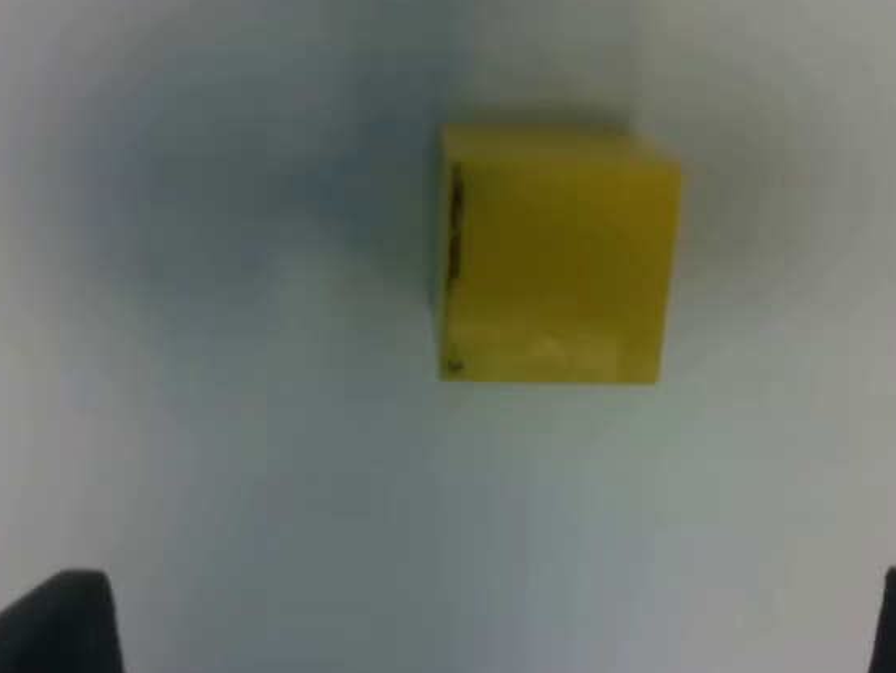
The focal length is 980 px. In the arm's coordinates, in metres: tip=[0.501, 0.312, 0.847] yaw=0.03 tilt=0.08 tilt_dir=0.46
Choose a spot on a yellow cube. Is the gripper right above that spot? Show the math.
Yellow cube: pixel (555, 258)
Where the gripper would land: (466, 356)
Error right in the picture ≈ 0.014 m
Error up in the picture ≈ 0.030 m
Picture right, in the arm's axes = (cos(yaw), sin(yaw)) = (cos(0.03), sin(0.03)) = (1.000, 0.030)
Picture up, in the arm's axes = (-sin(yaw), cos(yaw)) = (-0.030, 1.000)
Move = error right * picture right + error up * picture up = 0.014 * (1.000, 0.030) + 0.030 * (-0.030, 1.000) = (0.013, 0.030) m
Target = tip + move = (0.501, 0.312) + (0.013, 0.030) = (0.514, 0.342) m
Distance to move = sqrt(0.013^2 + 0.030^2) = 0.033 m
Lined up (within 0.02 m)? 0.033 >= 0.02, so no
